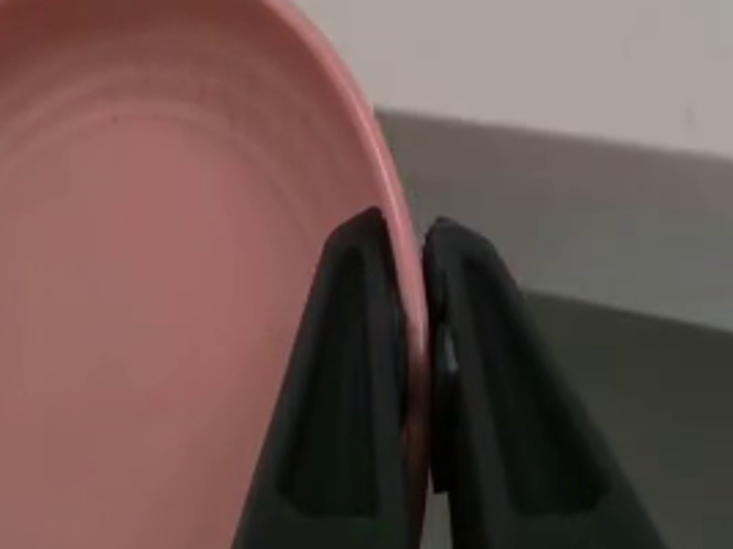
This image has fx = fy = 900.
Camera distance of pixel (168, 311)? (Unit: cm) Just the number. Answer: 15.2
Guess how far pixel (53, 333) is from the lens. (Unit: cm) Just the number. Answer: 16.3
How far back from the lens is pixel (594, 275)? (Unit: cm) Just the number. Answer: 22.3
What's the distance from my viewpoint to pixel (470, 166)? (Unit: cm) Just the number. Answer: 21.0
